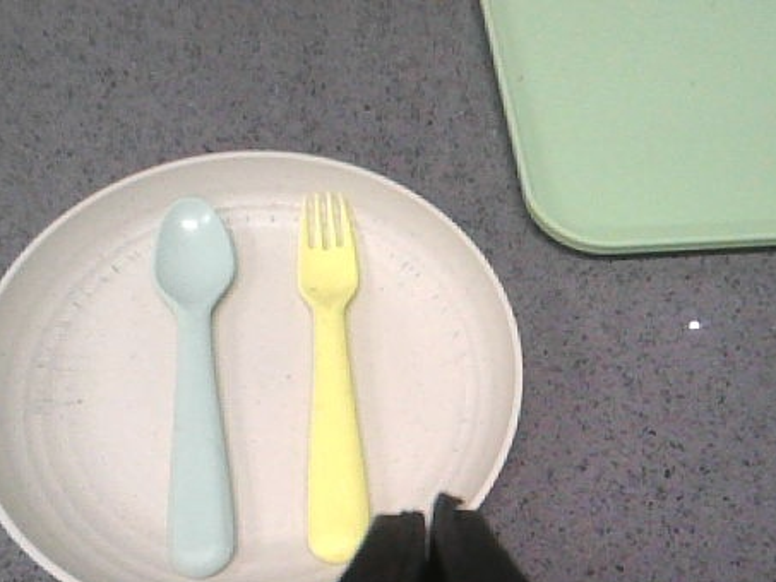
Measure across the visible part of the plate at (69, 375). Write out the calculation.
Real size ≈ 19.9 cm
Opposite edges: (7, 531), (463, 233)
Size in pixels = √((463 − 7)² + (531 − 233)²) = 545 px
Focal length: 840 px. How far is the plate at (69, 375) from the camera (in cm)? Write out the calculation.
Distance from the camera = focal length × real size ÷ size in pixels = 840 × 19.9 ÷ 545 = 30.7 cm
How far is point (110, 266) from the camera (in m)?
0.35
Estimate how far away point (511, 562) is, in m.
0.10
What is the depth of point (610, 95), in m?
0.42
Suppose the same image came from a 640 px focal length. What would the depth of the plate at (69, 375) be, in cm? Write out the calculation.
Distance from the camera = focal length × real size ÷ size in pixels = 640 × 19.9 ÷ 545 = 23.4 cm
